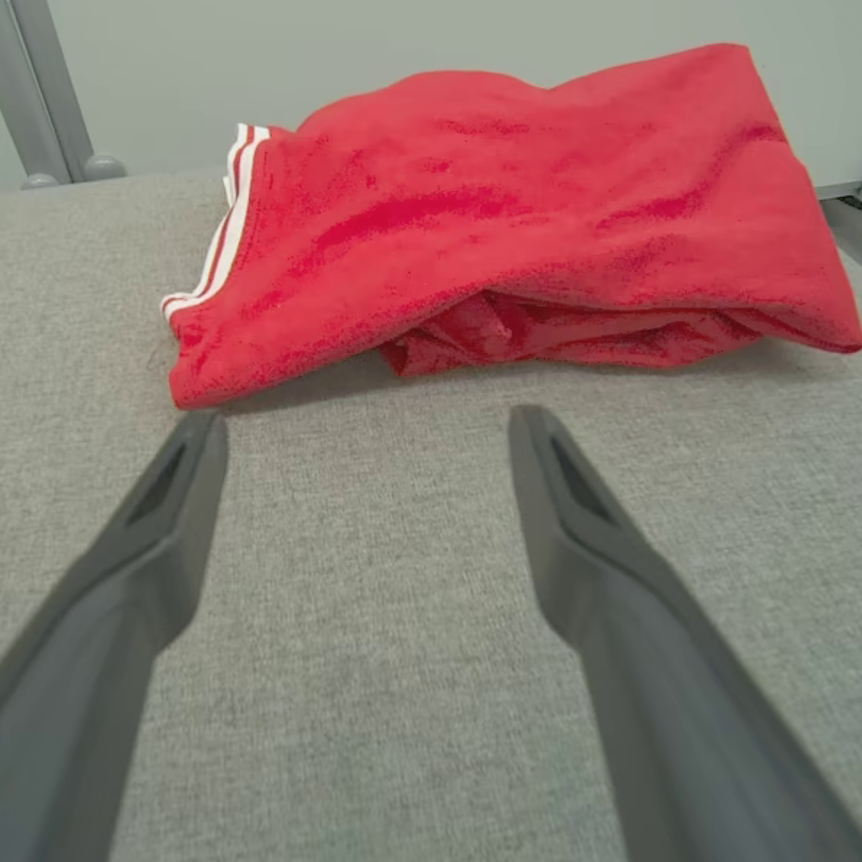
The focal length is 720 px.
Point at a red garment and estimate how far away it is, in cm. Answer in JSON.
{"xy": [514, 190], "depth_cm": 22.9}
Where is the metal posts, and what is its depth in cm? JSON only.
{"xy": [2, 16], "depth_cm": 60.3}
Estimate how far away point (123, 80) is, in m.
0.649
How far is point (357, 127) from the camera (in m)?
0.256
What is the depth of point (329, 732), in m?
0.152
